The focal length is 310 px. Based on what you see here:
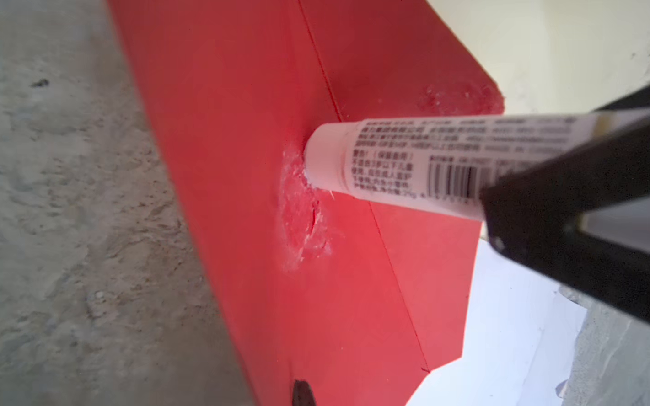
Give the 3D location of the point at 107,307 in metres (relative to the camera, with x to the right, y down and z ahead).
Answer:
(-0.066, 0.029, 0.083)

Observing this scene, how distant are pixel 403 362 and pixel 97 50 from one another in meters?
0.16

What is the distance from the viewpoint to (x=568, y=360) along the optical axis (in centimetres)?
25.0

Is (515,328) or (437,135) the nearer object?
(437,135)

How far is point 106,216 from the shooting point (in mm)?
82

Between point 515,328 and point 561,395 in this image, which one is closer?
point 515,328

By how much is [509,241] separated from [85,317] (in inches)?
4.49

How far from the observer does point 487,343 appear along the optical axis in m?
0.19

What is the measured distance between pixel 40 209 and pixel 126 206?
0.02 metres

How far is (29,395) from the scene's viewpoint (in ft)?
0.24

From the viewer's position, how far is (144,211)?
3.47 inches

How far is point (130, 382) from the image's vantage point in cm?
8.7

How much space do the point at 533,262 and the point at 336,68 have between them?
0.09m

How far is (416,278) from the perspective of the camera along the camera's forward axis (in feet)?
0.47

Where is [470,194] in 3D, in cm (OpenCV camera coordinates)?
(3.5, -0.2, 8.2)

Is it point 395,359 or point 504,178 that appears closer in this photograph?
point 504,178

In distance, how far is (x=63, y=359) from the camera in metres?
0.08

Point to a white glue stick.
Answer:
(402, 160)
